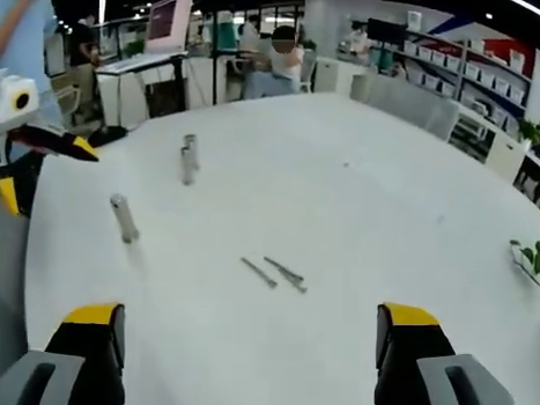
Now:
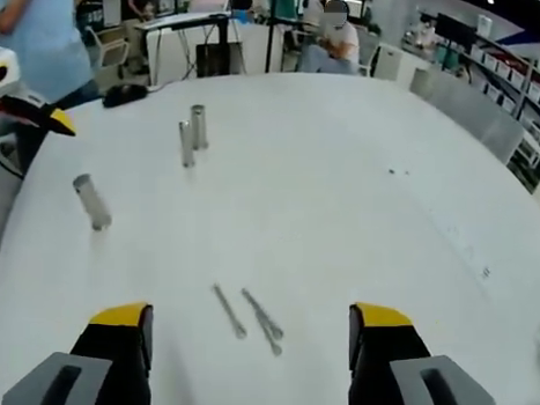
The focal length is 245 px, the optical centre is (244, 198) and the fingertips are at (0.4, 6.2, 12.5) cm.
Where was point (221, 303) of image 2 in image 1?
[251, 269]
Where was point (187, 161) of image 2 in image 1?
[188, 179]
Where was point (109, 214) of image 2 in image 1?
[136, 229]
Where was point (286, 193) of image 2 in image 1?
[272, 192]
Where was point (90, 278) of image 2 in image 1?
[136, 279]
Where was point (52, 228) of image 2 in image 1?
[83, 249]
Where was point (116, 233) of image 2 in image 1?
[146, 242]
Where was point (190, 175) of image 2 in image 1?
[193, 190]
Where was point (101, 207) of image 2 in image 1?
[131, 223]
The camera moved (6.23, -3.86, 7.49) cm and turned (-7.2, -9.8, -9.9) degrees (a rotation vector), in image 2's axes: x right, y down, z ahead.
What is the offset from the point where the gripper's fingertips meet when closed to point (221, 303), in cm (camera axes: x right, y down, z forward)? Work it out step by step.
Same point in image 1: (251, 269)
Lens distortion: small
Corrected for the turn = (251, 269) rotated by (7.2, 9.8, 9.9) degrees = (283, 241)
Parallax in x = 283 − 221 = 62 px
Pixels from centre = 283 − 244 = 39 px
Depth = (focal length × move right − pixels from centre × move ahead) ÷ parallax = (245 × 6.23 − 39 × 7.49) ÷ 62 = (1526.35 − 292.11) ÷ 62 = 1234.24 ÷ 62 = 19.9 cm
Right of the camera ≈ -2.0 cm
Down from the camera ≈ 9.2 cm
Offset = (right, down, depth) − fingertips = (-2.0, 9.2, 19.9) − (0.4, 6.2, 12.5) = (-2.4, 3.0, 7.4) cm
Would closing now pinch that exact spot? no
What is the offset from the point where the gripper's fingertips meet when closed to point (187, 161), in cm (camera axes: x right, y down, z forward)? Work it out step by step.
Same point in image 1: (188, 179)
Lens distortion: small
Corrected for the turn = (188, 179) rotated by (7.2, 9.8, 9.9) degrees = (237, 143)
Parallax in x = 237 − 187 = 50 px
Pixels from centre = 237 − 244 = -7 px
Depth = (focal length × move right − pixels from centre × move ahead) ÷ parallax = (245 × 6.23 − (-7) × 7.49) ÷ 50 = (1526.35 − (-52.43)) ÷ 50 = 1578.78 ÷ 50 = 31.6 cm
Right of the camera = (x − centre x) × depth ÷ focal length = (187 − 244) × 31.6 ÷ 245 = -7.4 cm
Down from the camera = (y − centre y) × depth ÷ focal length = (161 − 198) × 31.6 ÷ 245 = -4.8 cm
Offset = (right, down, depth) − fingertips = (-7.4, -4.8, 31.6) − (0.4, 6.2, 12.5) = (-7.8, -11.0, 19.1) cm
Would closing now pinch that exact spot? no
